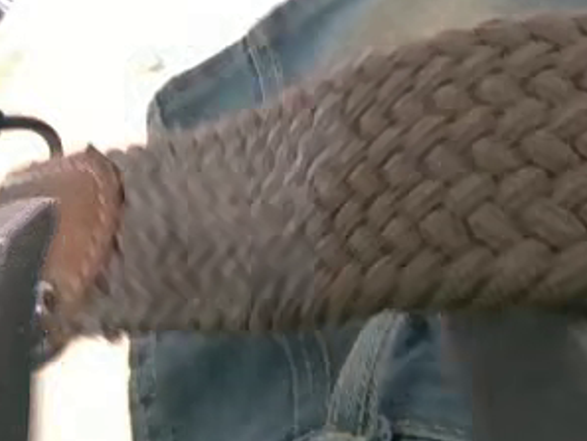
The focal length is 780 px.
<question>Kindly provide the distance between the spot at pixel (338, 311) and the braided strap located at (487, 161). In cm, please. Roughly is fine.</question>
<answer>Roughly 2 cm.</answer>
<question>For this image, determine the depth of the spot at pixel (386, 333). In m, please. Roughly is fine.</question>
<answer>Around 0.21 m.</answer>
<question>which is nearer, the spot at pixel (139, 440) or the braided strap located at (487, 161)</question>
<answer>Should be the braided strap located at (487, 161).</answer>
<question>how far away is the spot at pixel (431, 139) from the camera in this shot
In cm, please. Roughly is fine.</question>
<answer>8 cm.</answer>
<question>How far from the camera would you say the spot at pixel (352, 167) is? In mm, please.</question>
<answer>89 mm or so.</answer>
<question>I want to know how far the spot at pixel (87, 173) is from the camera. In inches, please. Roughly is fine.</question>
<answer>Estimated at 5 in.</answer>
